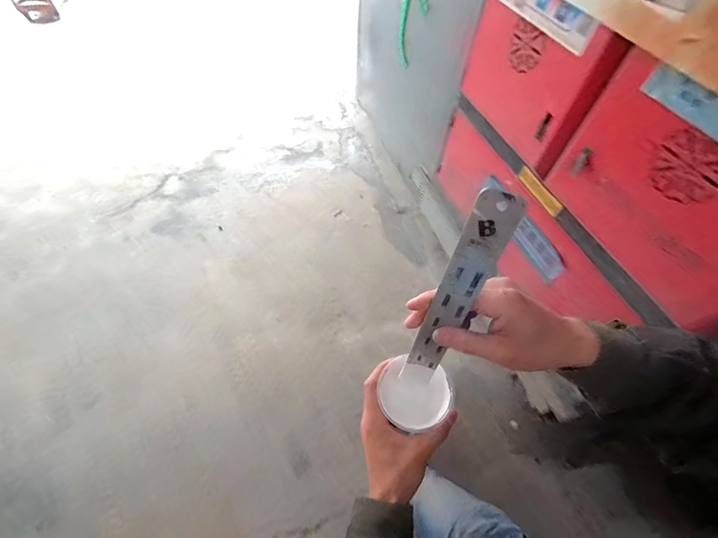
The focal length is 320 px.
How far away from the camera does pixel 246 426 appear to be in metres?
1.314

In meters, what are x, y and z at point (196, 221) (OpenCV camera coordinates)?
(-0.949, -0.280, 1.890)

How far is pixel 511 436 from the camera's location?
1.321m

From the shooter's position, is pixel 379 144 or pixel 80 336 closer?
pixel 80 336

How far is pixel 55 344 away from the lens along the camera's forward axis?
148.5 cm

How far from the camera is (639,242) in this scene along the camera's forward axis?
0.782 metres

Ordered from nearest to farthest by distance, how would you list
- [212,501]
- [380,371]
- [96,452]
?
[380,371] < [212,501] < [96,452]

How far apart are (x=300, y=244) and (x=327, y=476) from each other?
1127 millimetres

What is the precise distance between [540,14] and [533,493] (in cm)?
147.5

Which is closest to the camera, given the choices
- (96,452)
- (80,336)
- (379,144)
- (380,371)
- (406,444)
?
(406,444)

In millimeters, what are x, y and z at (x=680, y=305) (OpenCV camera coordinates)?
(721, 82, 727)

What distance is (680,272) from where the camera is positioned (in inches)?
28.05

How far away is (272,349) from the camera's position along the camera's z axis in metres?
1.500

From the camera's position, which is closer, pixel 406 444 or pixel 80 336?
pixel 406 444

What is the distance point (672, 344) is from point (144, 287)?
6.531 feet

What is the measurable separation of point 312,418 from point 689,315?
1242 mm

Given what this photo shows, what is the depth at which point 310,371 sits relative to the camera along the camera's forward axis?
1466mm

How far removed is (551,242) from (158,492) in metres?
1.641

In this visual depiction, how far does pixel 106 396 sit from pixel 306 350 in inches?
34.19

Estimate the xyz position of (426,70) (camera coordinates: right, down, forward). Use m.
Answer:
(0.322, -0.951, 1.552)

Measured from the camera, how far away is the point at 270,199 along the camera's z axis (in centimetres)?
202.5

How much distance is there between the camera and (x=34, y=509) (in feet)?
3.759

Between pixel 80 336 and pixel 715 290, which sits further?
pixel 80 336
